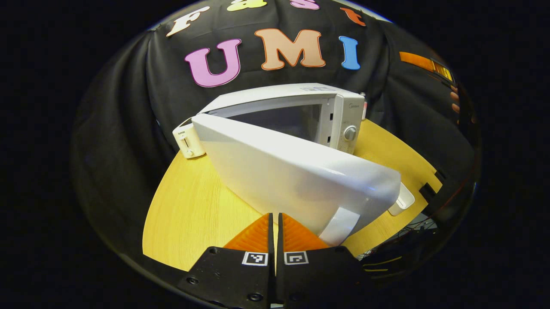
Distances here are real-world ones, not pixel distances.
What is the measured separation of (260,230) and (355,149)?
1.540ft

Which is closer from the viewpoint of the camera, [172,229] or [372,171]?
[372,171]

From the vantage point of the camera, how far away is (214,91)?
0.57 meters

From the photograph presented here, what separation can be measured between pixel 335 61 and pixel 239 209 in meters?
0.88

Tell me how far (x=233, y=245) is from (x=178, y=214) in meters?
0.35

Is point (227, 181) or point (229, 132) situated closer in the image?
point (229, 132)

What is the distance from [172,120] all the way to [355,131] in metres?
0.86

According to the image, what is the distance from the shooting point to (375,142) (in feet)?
1.51

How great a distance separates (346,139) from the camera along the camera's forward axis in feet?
1.07

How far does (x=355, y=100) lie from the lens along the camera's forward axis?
25.2 cm

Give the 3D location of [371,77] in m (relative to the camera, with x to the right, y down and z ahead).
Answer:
(0.600, -0.569, 0.546)

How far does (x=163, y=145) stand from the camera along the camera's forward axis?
0.64 m

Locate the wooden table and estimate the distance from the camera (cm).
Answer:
(193, 210), 31.1 cm

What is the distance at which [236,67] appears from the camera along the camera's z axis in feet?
1.64

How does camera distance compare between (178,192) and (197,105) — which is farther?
(197,105)

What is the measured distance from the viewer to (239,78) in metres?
0.54

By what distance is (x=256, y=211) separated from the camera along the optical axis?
1.010ft

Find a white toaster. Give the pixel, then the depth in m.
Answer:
(187, 139), 0.467 m

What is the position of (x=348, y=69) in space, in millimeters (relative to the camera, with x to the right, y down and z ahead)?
(423, -581, 541)

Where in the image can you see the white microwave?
(340, 112)
